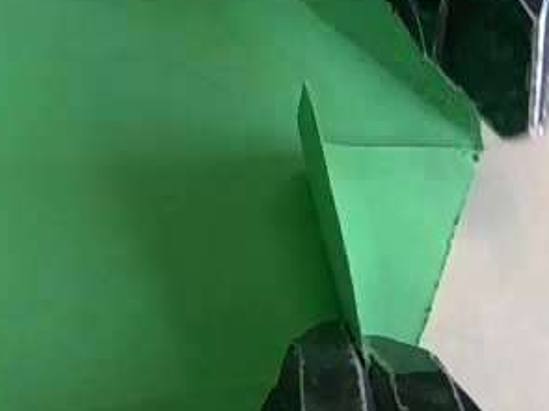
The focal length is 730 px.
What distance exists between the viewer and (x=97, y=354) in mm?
95

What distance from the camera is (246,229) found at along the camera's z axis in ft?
0.374

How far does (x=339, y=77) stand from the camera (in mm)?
142

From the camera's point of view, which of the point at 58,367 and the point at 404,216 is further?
the point at 404,216

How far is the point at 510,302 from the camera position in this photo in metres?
0.128

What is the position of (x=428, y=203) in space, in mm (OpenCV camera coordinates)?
(27, 0, 128)

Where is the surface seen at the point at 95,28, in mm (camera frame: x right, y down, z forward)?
(-30, -30, 128)

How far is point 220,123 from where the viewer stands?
0.125 m

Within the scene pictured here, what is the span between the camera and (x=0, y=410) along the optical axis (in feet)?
0.288

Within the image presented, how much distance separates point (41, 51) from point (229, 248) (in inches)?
1.77

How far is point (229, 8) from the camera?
0.142 m

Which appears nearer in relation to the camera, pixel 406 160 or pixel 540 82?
pixel 540 82

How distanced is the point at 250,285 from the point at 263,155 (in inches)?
1.00

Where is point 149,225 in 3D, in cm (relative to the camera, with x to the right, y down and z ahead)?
(-1.8, 0.3, 10.9)

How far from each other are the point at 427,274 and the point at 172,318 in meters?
0.043

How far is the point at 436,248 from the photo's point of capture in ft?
0.405

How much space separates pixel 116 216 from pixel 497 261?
0.225 ft

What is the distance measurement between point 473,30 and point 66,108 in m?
0.063

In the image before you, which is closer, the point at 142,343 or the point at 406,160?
the point at 142,343

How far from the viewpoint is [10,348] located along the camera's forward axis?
9.2 centimetres
